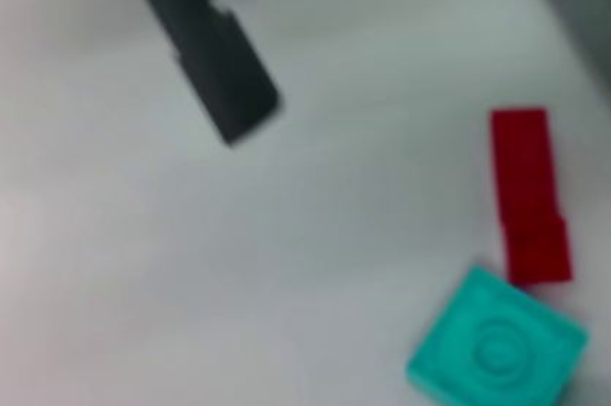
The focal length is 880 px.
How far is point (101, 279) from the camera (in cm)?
23.5
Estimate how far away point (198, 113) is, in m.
0.26
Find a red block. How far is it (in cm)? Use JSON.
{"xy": [528, 192], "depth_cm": 23.2}
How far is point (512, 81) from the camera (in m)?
0.27
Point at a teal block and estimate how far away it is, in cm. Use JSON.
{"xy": [500, 354], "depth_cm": 20.8}
